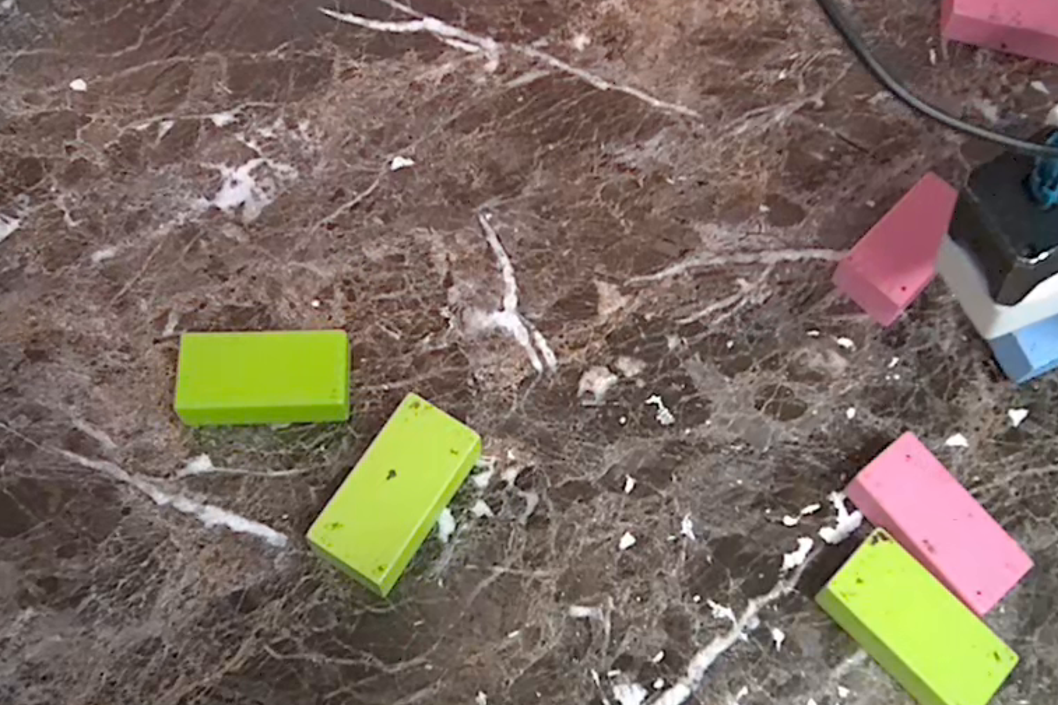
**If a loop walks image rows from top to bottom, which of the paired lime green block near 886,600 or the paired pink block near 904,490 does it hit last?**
the paired lime green block

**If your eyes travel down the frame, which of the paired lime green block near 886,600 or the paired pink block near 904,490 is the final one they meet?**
the paired lime green block

